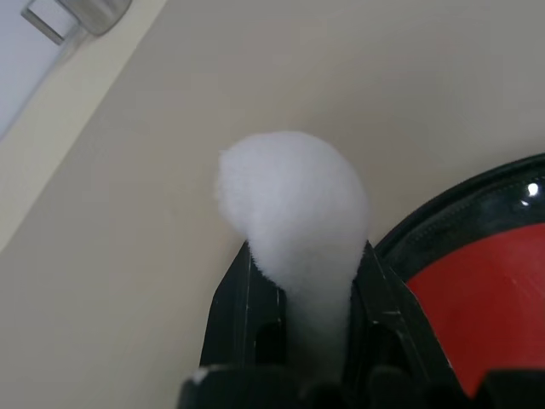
<question>Kindly provide the distance between the surface at (x=355, y=271) and the white fluffy ball charm at (x=293, y=204).</question>
<answer>0.7in.</answer>
<question>What's the camera's distance to the surface at (x=134, y=46)?</question>
<answer>13.8in.</answer>
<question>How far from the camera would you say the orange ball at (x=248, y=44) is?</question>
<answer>Not in this picture.</answer>
<question>Estimate how far the surface at (x=292, y=346) lies from the surface at (x=59, y=55) in the physical scene.</question>
<answer>20.6in.</answer>
